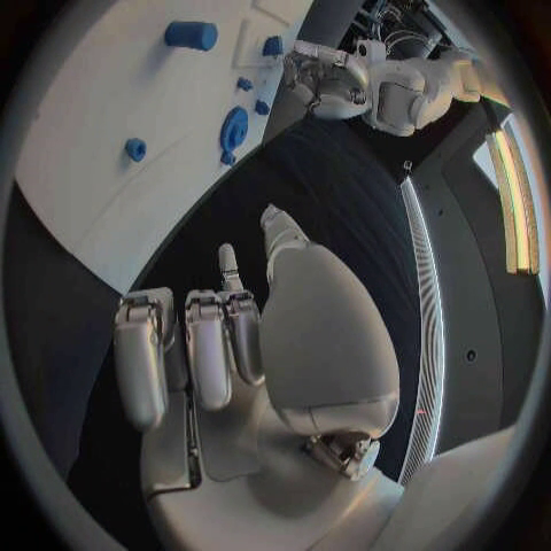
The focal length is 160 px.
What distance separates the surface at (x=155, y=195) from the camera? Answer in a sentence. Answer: From the viewpoint of this photo, the surface at (x=155, y=195) is 135 mm away.
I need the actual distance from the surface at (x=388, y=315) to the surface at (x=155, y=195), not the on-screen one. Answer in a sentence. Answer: From the surface at (x=388, y=315) to the surface at (x=155, y=195) it is 1166 mm.
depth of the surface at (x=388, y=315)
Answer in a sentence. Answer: Looking through the camera, the surface at (x=388, y=315) is about 826 mm away.
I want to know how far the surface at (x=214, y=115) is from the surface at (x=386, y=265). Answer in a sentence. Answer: The actual distance between the surface at (x=214, y=115) and the surface at (x=386, y=265) is close to 1248 mm.
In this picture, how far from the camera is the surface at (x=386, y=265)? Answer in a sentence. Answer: The range from the camera to the surface at (x=386, y=265) is 970 mm.
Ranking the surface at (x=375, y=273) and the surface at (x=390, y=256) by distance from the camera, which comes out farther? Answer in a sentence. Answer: Checking the surface at (x=375, y=273) against the surface at (x=390, y=256), the farther from the camera turns out to be the surface at (x=390, y=256).
